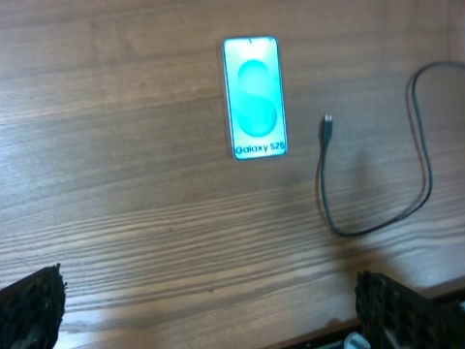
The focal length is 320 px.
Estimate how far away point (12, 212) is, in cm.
35.1
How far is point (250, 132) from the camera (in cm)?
39.0
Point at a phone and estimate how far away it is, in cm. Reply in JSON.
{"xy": [253, 85], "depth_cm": 38.7}
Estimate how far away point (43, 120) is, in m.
0.349
